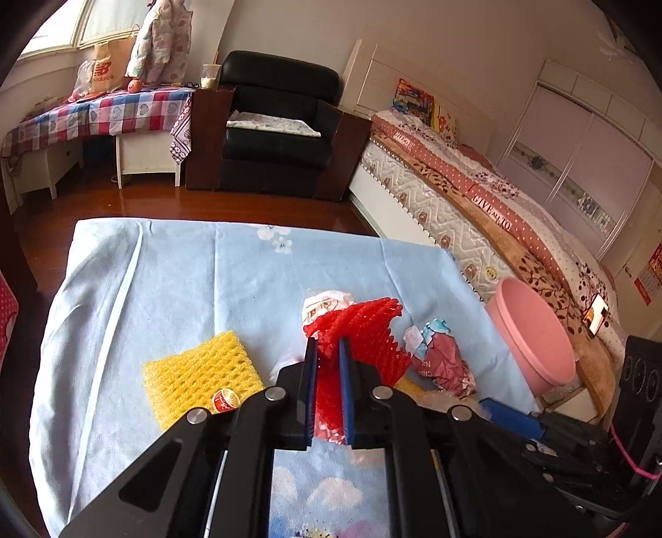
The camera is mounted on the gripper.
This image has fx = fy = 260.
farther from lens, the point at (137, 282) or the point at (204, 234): the point at (204, 234)
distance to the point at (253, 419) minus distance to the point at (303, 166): -1.177 meters
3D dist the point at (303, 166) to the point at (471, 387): 1.285 meters
